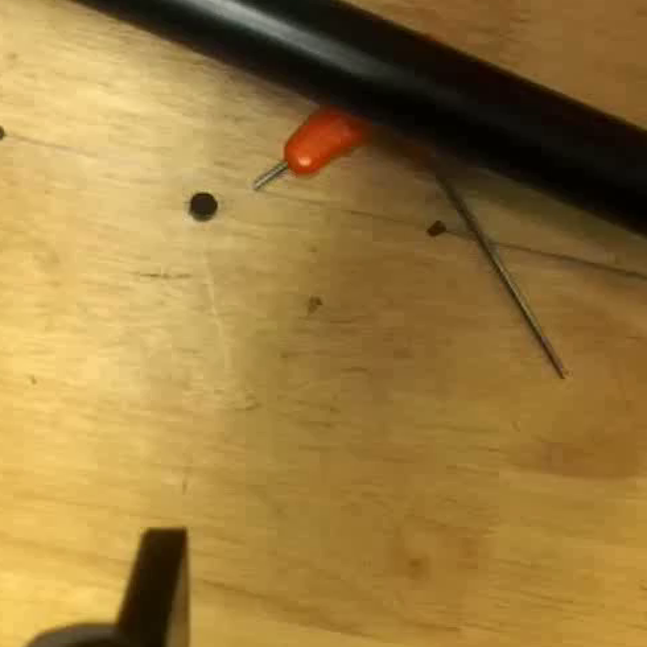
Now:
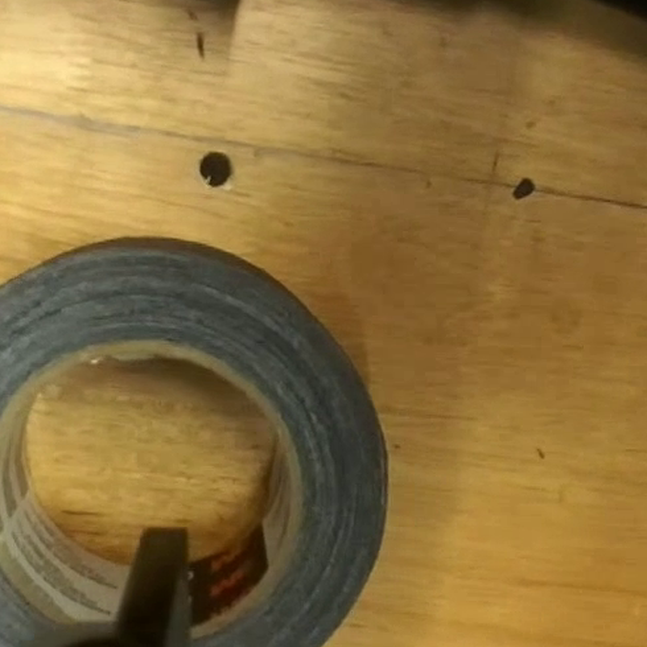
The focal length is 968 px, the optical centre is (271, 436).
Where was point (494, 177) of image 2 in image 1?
out of view
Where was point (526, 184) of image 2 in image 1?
out of view
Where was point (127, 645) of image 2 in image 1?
on the gripper
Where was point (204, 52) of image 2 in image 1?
out of view
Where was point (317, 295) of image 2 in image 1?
out of view
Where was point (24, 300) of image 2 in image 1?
out of view
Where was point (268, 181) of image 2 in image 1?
out of view
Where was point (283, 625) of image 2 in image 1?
out of view
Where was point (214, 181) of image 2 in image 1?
out of view
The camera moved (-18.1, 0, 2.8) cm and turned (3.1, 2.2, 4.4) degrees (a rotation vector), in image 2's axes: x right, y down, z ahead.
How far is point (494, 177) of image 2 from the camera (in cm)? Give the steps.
In image 1: out of view, so can't triangulate
Depth ≈ 28.3 cm
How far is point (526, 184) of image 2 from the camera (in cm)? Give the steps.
In image 1: out of view, so can't triangulate
Depth ≈ 28.4 cm
